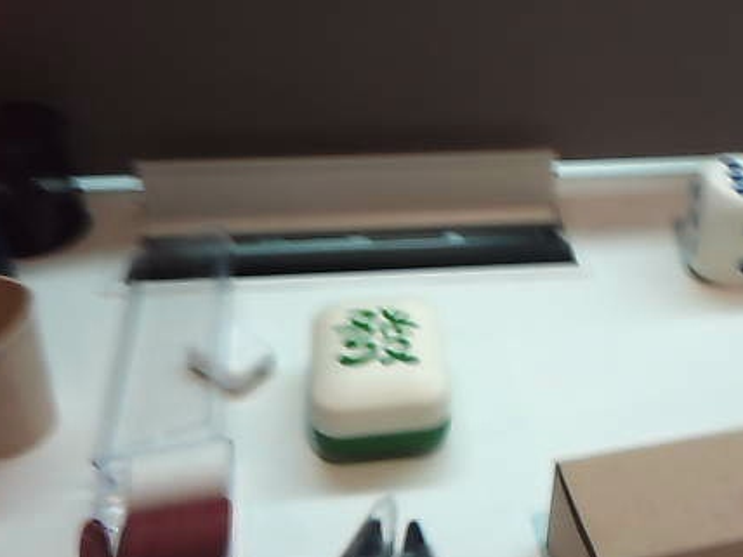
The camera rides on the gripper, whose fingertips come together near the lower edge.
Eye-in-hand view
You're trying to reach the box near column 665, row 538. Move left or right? right
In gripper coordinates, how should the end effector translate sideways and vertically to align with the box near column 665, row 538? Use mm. right by 104 mm, then down by 233 mm
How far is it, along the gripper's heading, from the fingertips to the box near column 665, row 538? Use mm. 201 mm
